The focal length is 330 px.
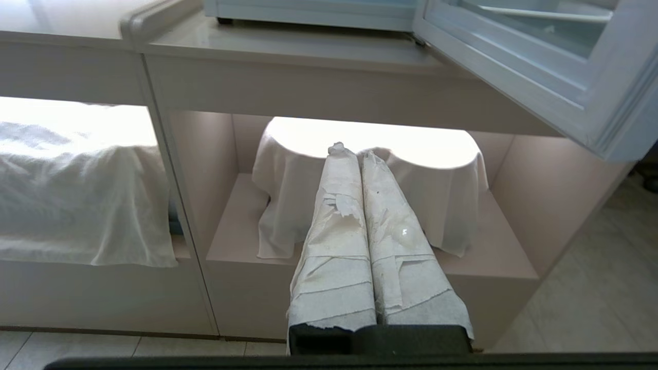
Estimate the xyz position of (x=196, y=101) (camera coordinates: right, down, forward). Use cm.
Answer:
(-21.7, -13.7, 53.8)

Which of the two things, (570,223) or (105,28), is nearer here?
(105,28)

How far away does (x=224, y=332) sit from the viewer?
3.305ft

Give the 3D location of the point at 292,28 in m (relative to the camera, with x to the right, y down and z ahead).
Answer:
(-0.066, -0.275, 0.580)

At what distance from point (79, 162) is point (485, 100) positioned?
2.787ft

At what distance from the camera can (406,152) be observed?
0.745m

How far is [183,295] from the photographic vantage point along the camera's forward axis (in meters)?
0.884

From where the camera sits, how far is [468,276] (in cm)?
82.4

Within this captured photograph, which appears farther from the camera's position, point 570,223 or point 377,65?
point 570,223

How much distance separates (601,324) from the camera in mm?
1196

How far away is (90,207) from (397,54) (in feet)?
2.477

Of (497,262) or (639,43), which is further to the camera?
(497,262)

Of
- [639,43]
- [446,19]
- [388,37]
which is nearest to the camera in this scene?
[639,43]

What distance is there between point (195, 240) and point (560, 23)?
0.738 meters

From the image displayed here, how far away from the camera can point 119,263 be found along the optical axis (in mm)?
801

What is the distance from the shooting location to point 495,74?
36.3 centimetres

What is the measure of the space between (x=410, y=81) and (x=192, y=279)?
0.699 m

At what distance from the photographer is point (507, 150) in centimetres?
100.1

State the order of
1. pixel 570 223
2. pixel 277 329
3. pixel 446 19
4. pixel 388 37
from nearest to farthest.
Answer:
1. pixel 446 19
2. pixel 388 37
3. pixel 570 223
4. pixel 277 329

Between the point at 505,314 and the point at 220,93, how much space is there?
925mm

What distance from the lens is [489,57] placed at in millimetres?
372

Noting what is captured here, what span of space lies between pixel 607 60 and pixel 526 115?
0.311 metres

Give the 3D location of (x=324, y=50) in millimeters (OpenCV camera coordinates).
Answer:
(-10, -204, 503)
